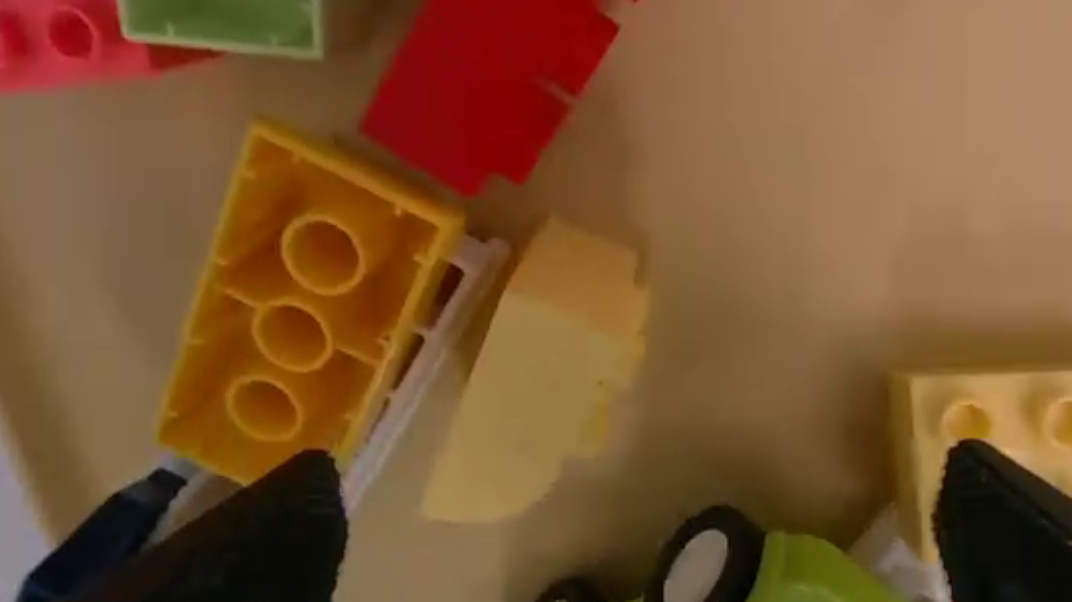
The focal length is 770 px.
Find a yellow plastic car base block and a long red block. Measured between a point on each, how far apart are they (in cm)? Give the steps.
Yellow plastic car base block: at (326, 265), depth ≈ 12.2 cm
Long red block: at (54, 2), depth ≈ 12.1 cm
Gap across the image ≈ 6.0 cm
Depth gap = 12.2 − 12.1 = 0.1 cm
Total distance = √(gap across the image² + depth gap²) = √(6.0² + 0.1²) = 6.0 cm
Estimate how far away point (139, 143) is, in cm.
15.1
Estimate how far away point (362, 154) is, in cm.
14.6
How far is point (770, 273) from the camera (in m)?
0.149
